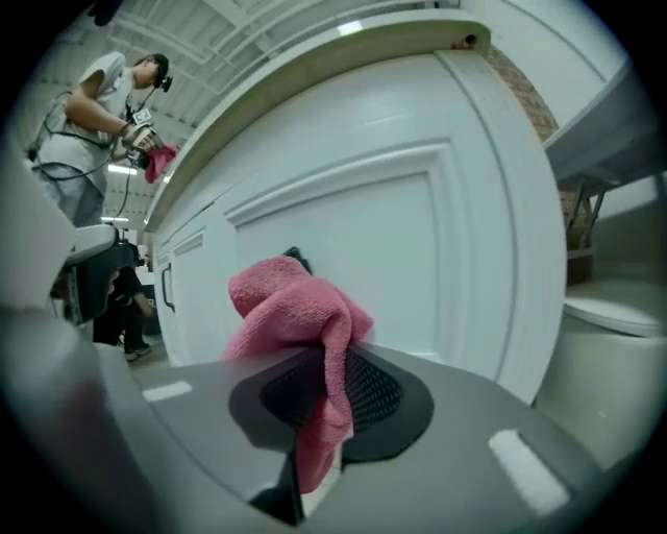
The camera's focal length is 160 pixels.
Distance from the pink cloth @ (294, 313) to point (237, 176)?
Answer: 0.178m
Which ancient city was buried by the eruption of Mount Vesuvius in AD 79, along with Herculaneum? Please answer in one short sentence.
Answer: The city was Pompeii.
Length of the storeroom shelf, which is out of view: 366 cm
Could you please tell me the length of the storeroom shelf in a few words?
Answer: 366 cm
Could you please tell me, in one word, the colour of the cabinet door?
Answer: White
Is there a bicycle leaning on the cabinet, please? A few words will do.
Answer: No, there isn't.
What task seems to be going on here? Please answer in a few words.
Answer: Wiping down a cabinet
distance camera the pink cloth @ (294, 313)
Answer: 0.090m
